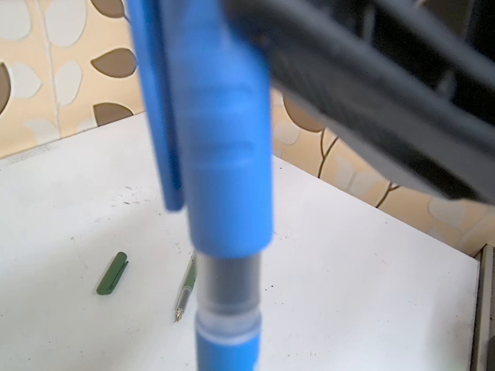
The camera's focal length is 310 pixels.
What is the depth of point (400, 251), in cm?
50.0
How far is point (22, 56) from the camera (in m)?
0.499
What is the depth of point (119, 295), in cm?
36.4
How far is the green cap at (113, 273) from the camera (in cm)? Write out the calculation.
Real span ≈ 5.7 cm
Opposite edges: (101, 295), (125, 253)
Apparent span = √((125 − 101)² + (295 − 253)²) = 48 px
Depth = focal length × real span ÷ apparent span = 310 × 5.7 ÷ 48 = 36.8 cm
